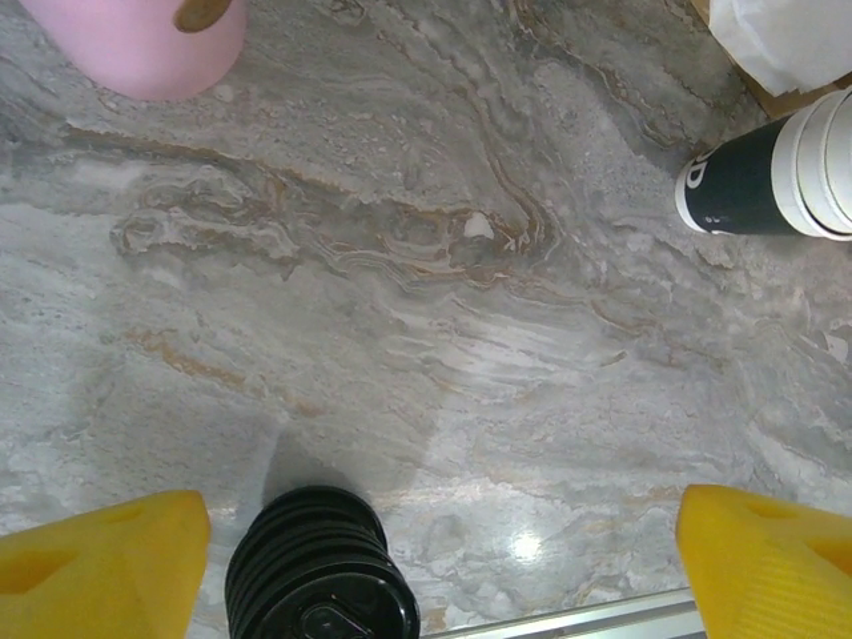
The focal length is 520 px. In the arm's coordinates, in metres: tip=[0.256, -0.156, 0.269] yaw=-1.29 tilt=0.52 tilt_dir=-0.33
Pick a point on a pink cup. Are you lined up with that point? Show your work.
Pink cup: pixel (152, 49)
Spot straight below the gripper: (318, 364)
Gap right in the picture ≈ -0.081 m
Gap up in the picture ≈ 0.157 m
Picture right, in the arm's axes = (cos(yaw), sin(yaw)) = (cos(-1.29), sin(-1.29)) = (0.277, -0.961)
Picture up, in the arm's axes = (-sin(yaw), cos(yaw)) = (0.961, 0.277)
Move = gap right * picture right + gap up * picture up = -0.081 * (0.277, -0.961) + 0.157 * (0.961, 0.277) = (0.128, 0.121) m
New position = tip + move = (0.256, -0.156) + (0.128, 0.121) = (0.384, -0.035) m
Distance to move = sqrt(0.128^2 + 0.121^2) = 0.176 m
Lined up (within 0.02 m)? 0.176 >= 0.02, so no
